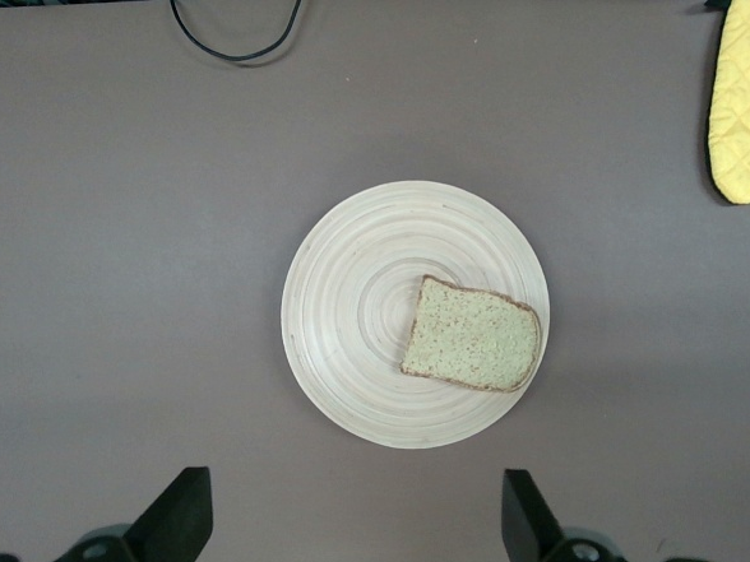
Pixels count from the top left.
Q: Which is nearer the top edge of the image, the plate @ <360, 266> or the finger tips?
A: the plate @ <360, 266>
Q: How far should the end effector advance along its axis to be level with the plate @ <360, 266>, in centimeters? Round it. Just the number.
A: 42
